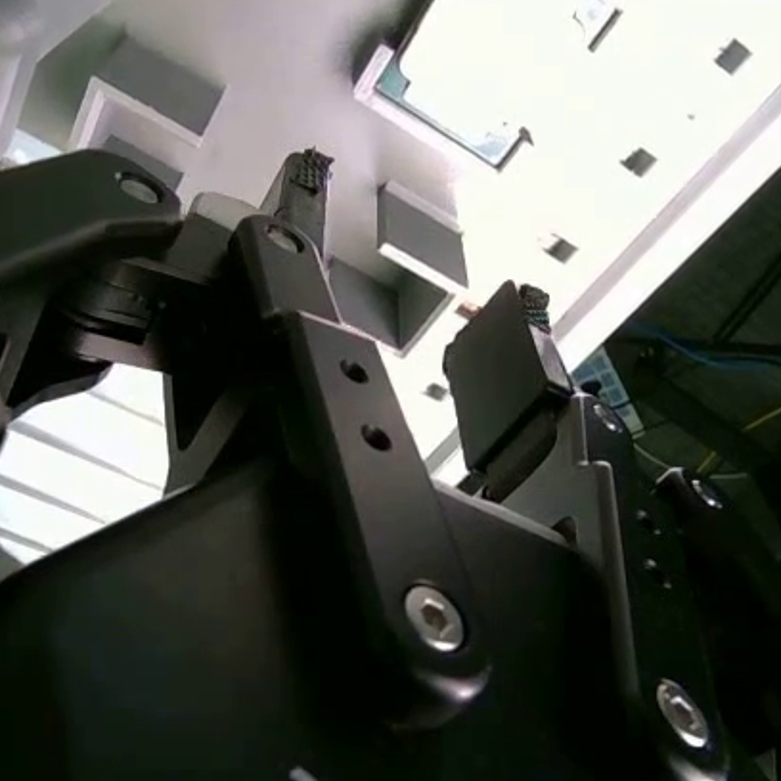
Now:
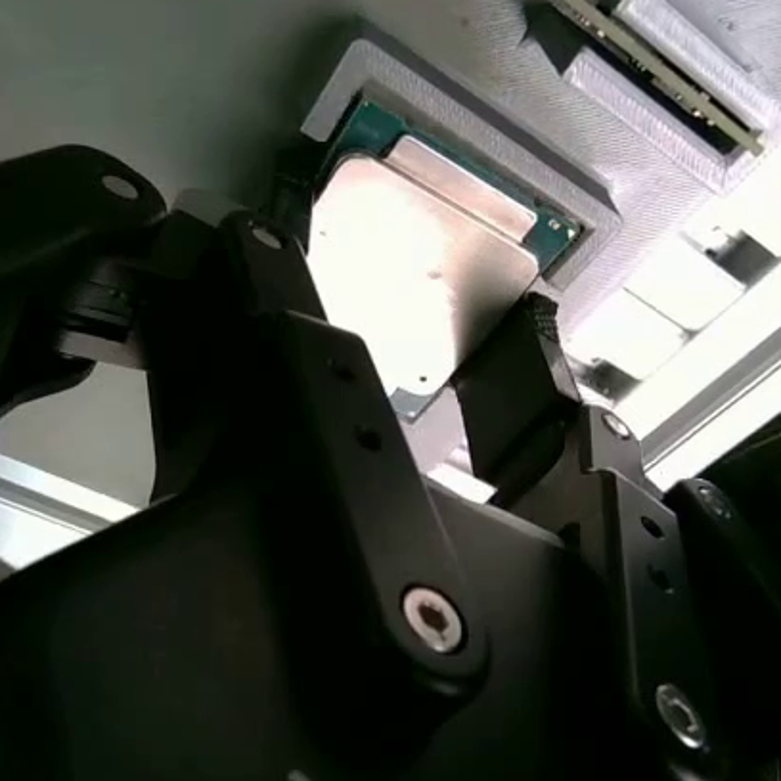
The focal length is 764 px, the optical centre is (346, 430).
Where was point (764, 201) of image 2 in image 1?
[740, 7]
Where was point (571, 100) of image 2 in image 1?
out of view
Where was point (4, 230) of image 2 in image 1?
on the gripper
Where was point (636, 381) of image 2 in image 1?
[655, 161]
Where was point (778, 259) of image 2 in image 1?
[752, 54]
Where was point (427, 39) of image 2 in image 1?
out of view
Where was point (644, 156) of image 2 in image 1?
out of view
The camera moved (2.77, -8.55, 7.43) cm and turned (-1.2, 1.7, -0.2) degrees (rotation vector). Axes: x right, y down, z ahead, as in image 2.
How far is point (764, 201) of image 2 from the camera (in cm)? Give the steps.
In image 1: (740, 7)
Lens distortion: too large to triangulate
Depth ≈ 15.3 cm
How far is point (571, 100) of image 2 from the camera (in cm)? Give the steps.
In image 1: out of view, so can't triangulate
Depth ≈ 13.0 cm
